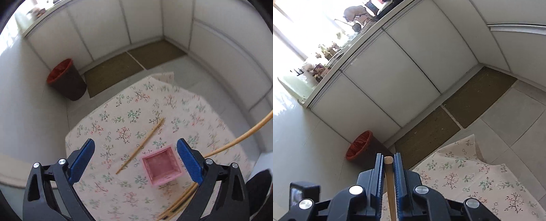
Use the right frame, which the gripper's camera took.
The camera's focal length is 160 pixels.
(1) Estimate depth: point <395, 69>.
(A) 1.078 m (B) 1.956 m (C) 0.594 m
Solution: (A) 1.078 m
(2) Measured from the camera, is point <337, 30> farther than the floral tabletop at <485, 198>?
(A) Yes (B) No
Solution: (A) Yes
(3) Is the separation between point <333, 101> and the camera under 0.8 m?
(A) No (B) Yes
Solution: (A) No
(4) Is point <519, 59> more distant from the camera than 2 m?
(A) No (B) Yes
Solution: (A) No
